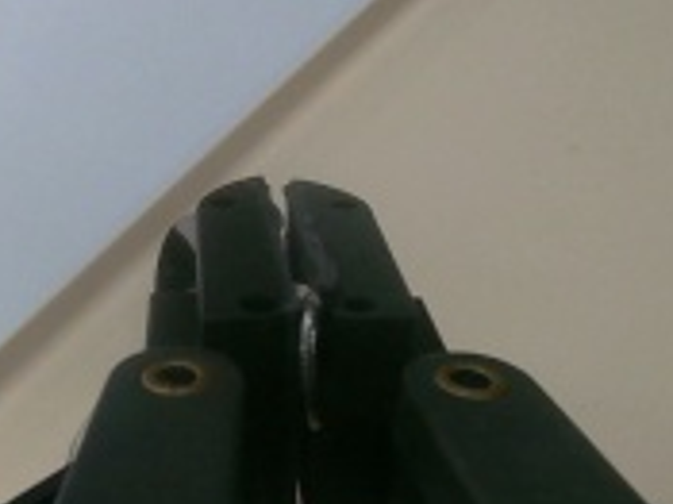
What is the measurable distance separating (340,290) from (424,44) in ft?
0.72

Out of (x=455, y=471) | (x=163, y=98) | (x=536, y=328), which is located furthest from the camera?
(x=163, y=98)

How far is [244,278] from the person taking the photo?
0.09 meters

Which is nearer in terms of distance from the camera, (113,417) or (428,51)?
(113,417)

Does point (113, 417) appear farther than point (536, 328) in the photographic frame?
No

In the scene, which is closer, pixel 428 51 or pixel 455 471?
pixel 455 471

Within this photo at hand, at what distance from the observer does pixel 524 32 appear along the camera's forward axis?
0.948 feet

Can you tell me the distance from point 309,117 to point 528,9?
0.08 metres

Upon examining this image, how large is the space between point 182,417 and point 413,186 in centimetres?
19.5

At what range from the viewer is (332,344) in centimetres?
8.6

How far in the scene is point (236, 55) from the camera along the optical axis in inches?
12.84

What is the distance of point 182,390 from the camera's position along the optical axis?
0.244 feet

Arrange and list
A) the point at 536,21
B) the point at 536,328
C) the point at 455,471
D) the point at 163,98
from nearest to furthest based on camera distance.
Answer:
the point at 455,471 < the point at 536,328 < the point at 536,21 < the point at 163,98

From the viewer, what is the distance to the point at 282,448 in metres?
0.09

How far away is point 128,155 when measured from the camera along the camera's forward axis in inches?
12.01

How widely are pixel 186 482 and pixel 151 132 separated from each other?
262 millimetres

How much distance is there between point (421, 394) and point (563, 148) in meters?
0.19

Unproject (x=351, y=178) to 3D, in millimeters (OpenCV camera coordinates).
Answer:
(4, -23, 267)

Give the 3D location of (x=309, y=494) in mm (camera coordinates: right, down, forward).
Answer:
(-3, 26, 89)

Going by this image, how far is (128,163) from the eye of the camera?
0.30 m

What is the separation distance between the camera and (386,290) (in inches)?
3.64

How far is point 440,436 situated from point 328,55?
0.786 ft

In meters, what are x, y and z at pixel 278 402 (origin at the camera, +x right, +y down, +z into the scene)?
(-0.006, 0.016, 0.087)
